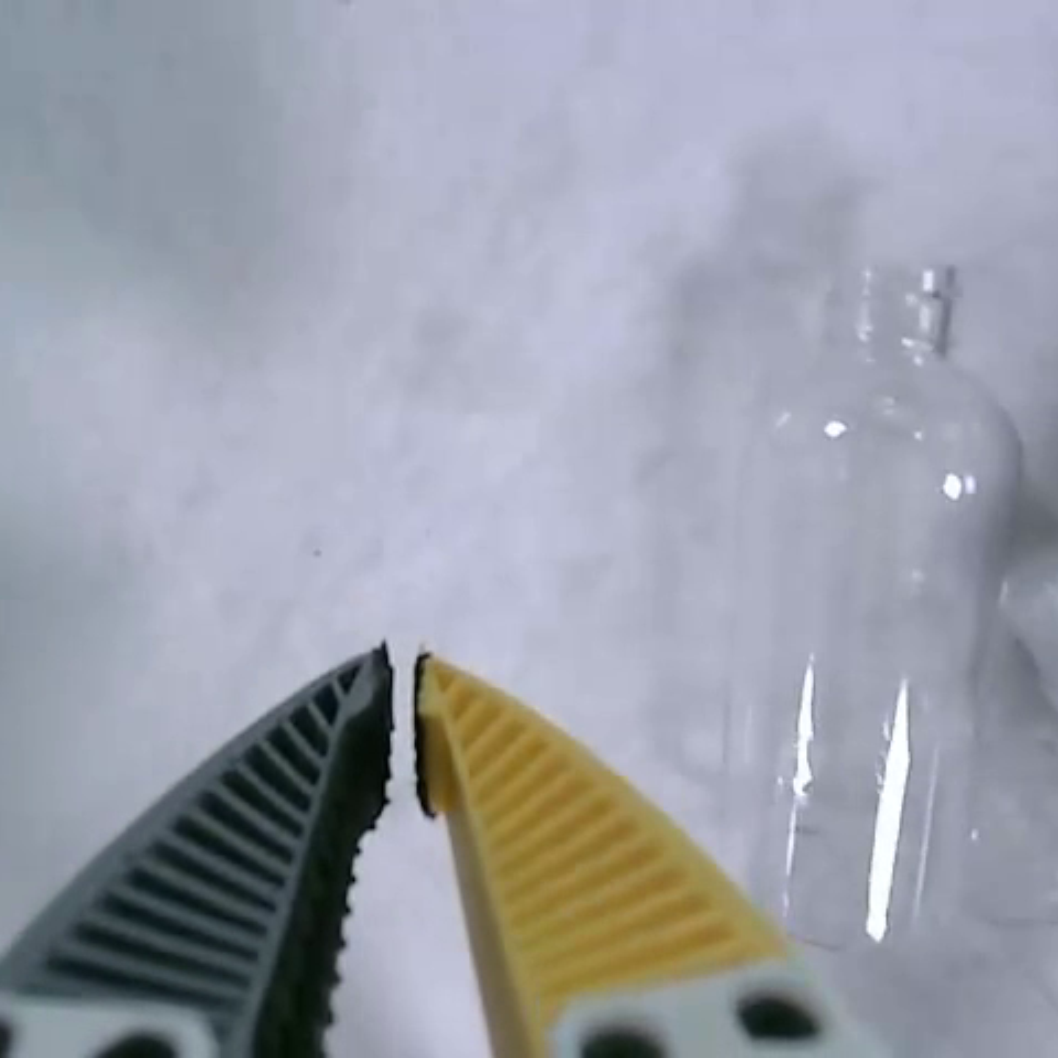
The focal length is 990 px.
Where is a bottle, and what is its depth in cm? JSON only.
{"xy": [882, 463], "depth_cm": 17.7}
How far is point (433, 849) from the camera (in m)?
0.197
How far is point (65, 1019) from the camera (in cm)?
7.5
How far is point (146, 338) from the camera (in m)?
0.166
